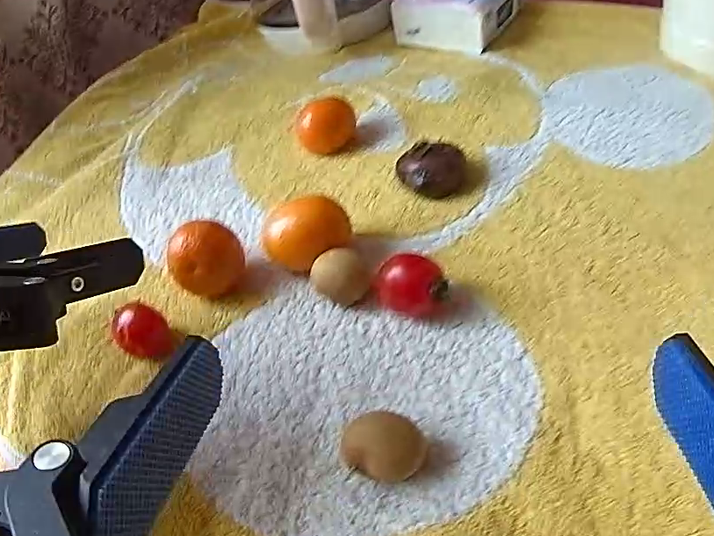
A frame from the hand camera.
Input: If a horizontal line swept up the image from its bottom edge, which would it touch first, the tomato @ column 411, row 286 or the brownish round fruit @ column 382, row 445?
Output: The brownish round fruit.
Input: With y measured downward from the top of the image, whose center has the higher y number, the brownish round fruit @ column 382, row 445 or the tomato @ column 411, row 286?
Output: The brownish round fruit.
